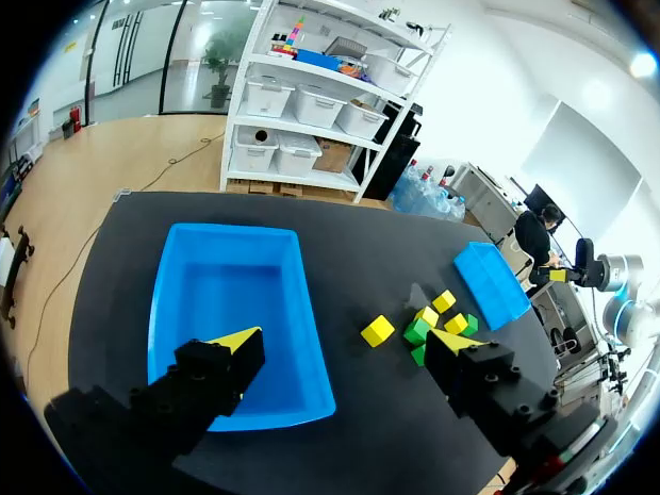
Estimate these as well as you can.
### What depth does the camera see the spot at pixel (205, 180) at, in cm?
141 centimeters or so.

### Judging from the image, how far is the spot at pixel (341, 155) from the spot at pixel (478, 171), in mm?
Roughly 1705 millimeters in a straight line.

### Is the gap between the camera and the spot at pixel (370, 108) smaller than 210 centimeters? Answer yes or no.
Yes.

